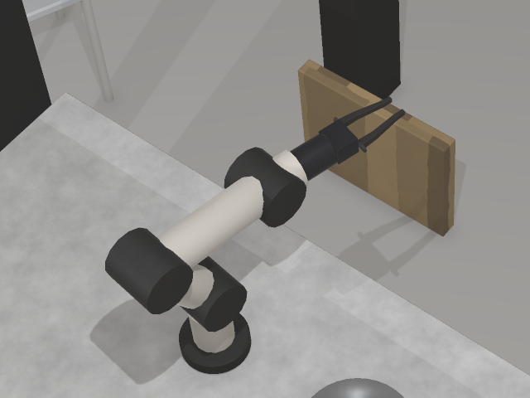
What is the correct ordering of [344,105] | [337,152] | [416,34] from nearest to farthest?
[337,152] → [344,105] → [416,34]

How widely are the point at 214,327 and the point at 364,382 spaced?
1.022 feet

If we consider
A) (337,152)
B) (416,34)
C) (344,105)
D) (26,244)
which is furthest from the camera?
(416,34)

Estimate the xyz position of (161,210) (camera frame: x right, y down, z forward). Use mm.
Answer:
(-216, 23, 3392)

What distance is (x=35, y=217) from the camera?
3407 mm

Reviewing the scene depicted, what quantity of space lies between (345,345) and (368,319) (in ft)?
0.238

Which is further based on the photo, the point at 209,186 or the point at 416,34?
the point at 416,34

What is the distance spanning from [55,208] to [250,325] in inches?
20.25

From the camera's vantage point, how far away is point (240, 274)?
10.755ft

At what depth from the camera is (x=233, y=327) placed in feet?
10.349

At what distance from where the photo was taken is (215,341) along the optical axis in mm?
3101

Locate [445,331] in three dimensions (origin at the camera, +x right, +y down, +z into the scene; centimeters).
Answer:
(35.0, 25.6, 316.0)

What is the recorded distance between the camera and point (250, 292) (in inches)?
128.00

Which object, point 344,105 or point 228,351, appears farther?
point 344,105

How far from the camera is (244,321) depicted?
3170 mm

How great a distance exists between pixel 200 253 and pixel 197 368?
13.32 inches

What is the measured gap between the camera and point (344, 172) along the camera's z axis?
14.642 feet

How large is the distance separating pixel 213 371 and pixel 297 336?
0.596 ft

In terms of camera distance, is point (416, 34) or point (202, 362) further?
point (416, 34)

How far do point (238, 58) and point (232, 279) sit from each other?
73.88 inches

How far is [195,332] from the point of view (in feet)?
10.162

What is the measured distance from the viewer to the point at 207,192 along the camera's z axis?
341.0cm

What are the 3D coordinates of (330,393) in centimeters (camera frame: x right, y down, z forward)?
(12.3, 36.6, 308.0)
